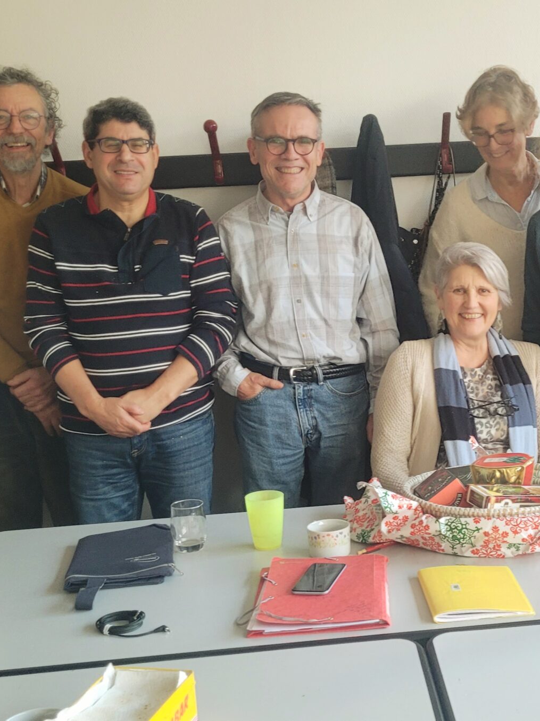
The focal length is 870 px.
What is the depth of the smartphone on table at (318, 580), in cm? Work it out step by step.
Edges: (292, 592), (345, 564)
Real span ≈ 10.3 cm
Span in pixels = √((345 − 292)² + (592 − 564)²) = 60 px
Depth = focal length × real span ÷ span in pixels = 870 × 10.3 ÷ 60 = 149.3 cm
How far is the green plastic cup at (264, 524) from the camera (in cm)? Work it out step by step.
Edges: (263, 490), (268, 550)
Real span ≈ 11.7 cm
Span in pixels = √((268 − 263)² + (550 − 490)²) = 60 px
Depth = focal length × real span ÷ span in pixels = 870 × 11.7 ÷ 60 = 169.7 cm
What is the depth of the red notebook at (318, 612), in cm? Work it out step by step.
Edges: (255, 599), (388, 593)
Real span ≈ 21.5 cm
Span in pixels = √((388 − 255)² + (599 − 593)²) = 133 px
Depth = focal length × real span ÷ span in pixels = 870 × 21.5 ÷ 133 = 140.6 cm
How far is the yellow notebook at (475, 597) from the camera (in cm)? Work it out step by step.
Edges: (425, 598), (522, 589)
Real span ≈ 16.0 cm
Span in pixels = √((522 − 425)² + (598 − 589)²) = 97 px
Depth = focal length × real span ÷ span in pixels = 870 × 16.0 ÷ 97 = 143.5 cm
